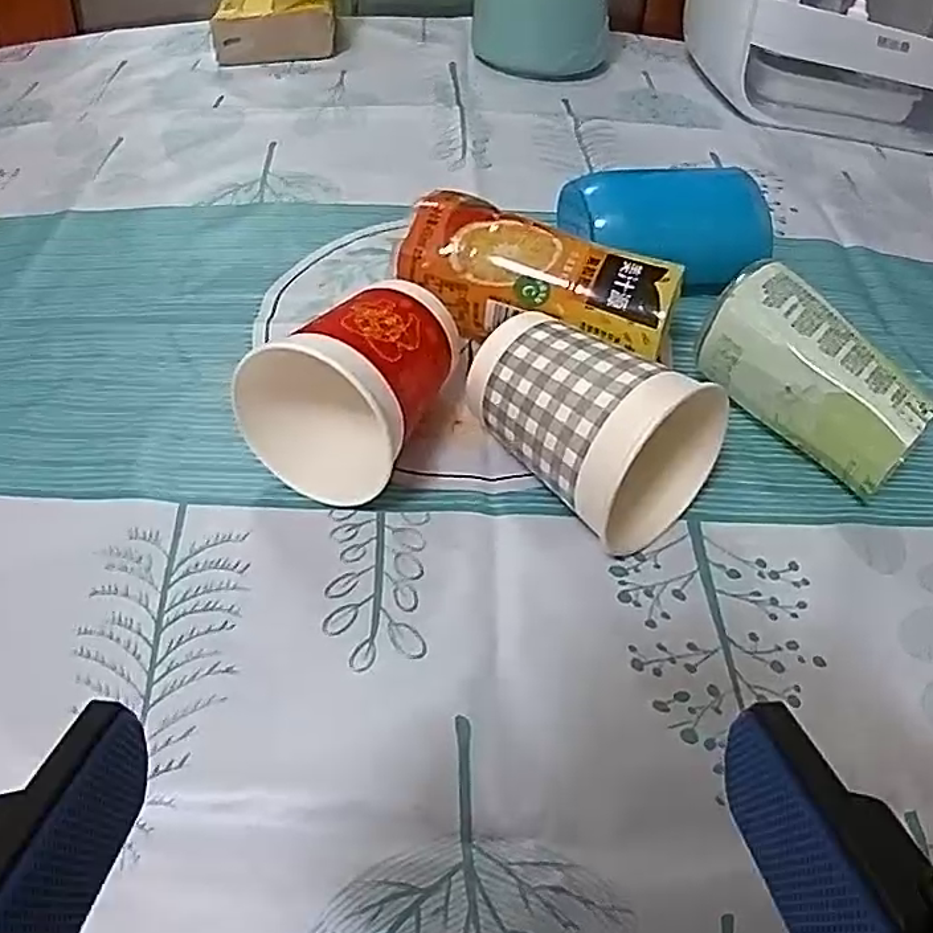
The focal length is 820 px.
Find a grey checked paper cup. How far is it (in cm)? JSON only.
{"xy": [600, 425], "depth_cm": 27.3}
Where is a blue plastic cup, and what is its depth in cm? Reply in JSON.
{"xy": [666, 220], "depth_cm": 37.5}
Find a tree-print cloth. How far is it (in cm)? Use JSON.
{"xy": [302, 657], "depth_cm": 27.8}
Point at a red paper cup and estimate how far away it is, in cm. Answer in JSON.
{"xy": [348, 399], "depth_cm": 29.0}
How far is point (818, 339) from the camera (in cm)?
30.9
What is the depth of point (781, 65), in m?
0.53
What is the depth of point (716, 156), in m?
0.53
